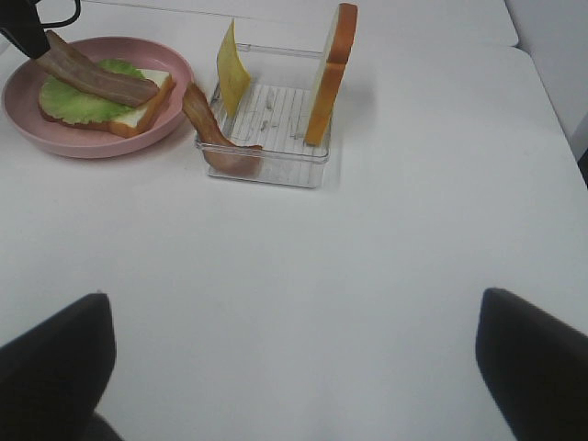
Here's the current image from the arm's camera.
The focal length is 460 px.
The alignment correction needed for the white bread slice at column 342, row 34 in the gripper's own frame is 5.1 cm to the right and 6.6 cm up.
